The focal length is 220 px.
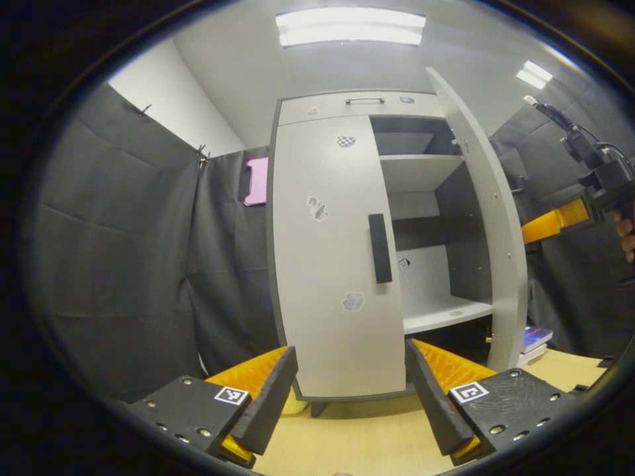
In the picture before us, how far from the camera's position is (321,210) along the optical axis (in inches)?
20.10

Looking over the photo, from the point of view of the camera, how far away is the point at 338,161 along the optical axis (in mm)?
530

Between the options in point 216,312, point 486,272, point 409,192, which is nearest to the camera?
point 486,272

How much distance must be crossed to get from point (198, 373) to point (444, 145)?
5.556 ft

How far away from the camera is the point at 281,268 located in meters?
0.50

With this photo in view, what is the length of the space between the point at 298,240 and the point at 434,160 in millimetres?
452

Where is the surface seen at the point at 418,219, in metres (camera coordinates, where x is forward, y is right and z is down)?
(0.694, 0.359, -0.076)

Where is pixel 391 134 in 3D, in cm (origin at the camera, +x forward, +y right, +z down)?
(62.8, 24.5, -41.6)

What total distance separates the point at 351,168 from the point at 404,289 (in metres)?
0.48

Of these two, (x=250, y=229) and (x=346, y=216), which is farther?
(x=250, y=229)

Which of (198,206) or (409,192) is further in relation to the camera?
(198,206)

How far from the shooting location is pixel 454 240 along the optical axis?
605 millimetres

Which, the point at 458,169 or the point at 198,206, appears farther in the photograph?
the point at 198,206

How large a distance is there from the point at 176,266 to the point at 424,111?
139.9 cm

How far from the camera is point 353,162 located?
0.53 m

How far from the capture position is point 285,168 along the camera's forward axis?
54.7 cm

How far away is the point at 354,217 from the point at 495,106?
6.269 feet

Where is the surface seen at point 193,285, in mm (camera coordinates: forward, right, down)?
(1080, -749, 313)

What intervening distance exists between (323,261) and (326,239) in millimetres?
58

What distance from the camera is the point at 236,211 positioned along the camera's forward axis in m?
1.25

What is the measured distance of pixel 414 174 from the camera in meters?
0.60

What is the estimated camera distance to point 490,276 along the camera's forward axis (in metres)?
0.41

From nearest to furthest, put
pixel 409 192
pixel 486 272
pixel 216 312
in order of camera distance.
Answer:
pixel 486 272
pixel 409 192
pixel 216 312
